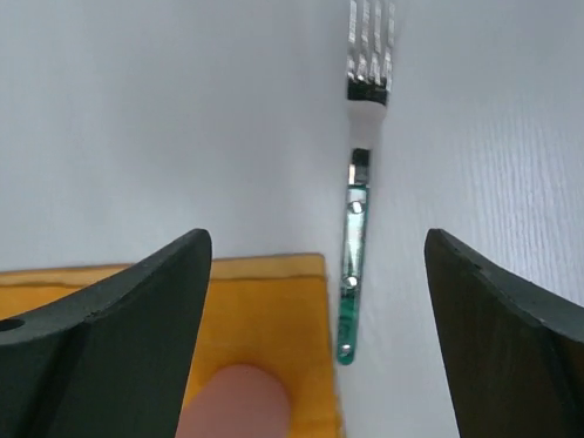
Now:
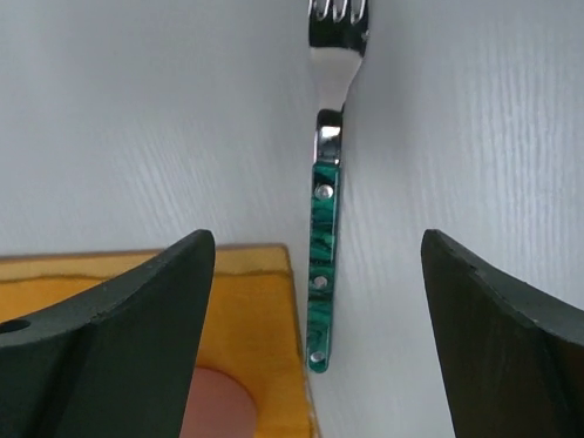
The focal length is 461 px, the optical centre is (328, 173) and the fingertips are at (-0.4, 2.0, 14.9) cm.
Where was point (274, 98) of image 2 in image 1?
[321, 138]
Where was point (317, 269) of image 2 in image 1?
[347, 271]
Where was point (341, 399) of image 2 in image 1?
[367, 392]
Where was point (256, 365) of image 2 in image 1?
[292, 361]
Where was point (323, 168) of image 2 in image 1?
[354, 190]
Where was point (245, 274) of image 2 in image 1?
[287, 278]
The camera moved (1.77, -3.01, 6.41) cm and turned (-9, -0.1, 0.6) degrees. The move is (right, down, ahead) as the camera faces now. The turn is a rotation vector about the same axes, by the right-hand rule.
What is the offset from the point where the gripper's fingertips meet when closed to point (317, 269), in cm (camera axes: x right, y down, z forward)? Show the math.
Same point in image 1: (347, 271)
Lens distortion: small
Without the rotation = (347, 271) rotated by (9, 0.1, -0.6) degrees = (348, 197)
Parallax in y = 197 − 269 = -72 px
Pixels from centre = 197 − 173 = 24 px
Depth = (focal length × move down − pixels from centre × move ahead) ÷ parallax = (461 × (-3.01) − 24 × 6.41) ÷ (-72) = (-1387.61 − 153.84) ÷ (-72) = -1541.45 ÷ (-72) = 21.4 cm
Right of the camera = (x − centre x) × depth ÷ focal length = (317 − 328) × 21.4 ÷ 461 = -0.5 cm
Down from the camera = (y − centre y) × depth ÷ focal length = (269 − 173) × 21.4 ÷ 461 = 4.5 cm
Offset = (right, down, depth) − fingertips = (-0.5, 4.5, 21.4) − (-0.4, 2.0, 14.9) = (-0.1, 2.5, 6.5) cm
Between the fingers? no
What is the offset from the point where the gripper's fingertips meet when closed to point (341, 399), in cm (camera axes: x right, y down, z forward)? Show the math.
Same point in image 1: (367, 392)
Lens distortion: small
Without the rotation = (367, 392) rotated by (9, 0.1, -0.6) degrees = (367, 308)
Parallax in y = 308 − 399 = -91 px
Pixels from centre = 308 − 173 = 135 px
Depth = (focal length × move down − pixels from centre × move ahead) ÷ parallax = (461 × (-3.01) − 135 × 6.41) ÷ (-91) = (-1387.61 − 865.35) ÷ (-91) = -2252.96 ÷ (-91) = 24.8 cm
Right of the camera = (x − centre x) × depth ÷ focal length = (341 − 328) × 24.8 ÷ 461 = 0.7 cm
Down from the camera = (y − centre y) × depth ÷ focal length = (399 − 173) × 24.8 ÷ 461 = 12.2 cm
Offset = (right, down, depth) − fingertips = (0.7, 12.2, 24.8) − (-0.4, 2.0, 14.9) = (1.1, 10.2, 9.9) cm
Between the fingers? no
